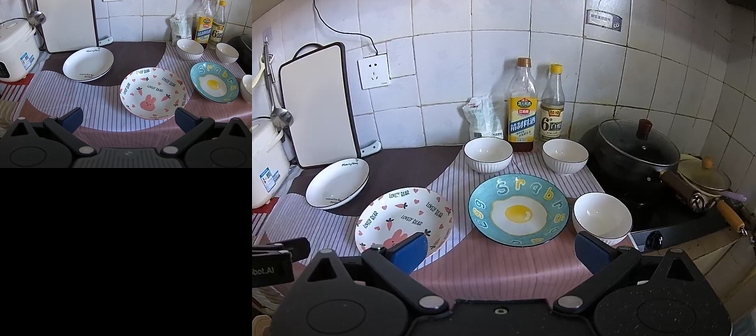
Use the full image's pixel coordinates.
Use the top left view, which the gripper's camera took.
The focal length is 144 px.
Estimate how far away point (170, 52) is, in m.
0.597
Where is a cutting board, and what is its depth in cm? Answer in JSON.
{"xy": [65, 10], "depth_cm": 53.1}
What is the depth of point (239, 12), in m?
0.522
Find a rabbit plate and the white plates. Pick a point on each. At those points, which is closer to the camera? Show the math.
Rabbit plate: at (154, 93), depth ≈ 43.4 cm
White plates: at (88, 64), depth ≈ 55.8 cm
Depths: 43.4 < 55.8
Answer: rabbit plate
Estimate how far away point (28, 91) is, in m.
0.469
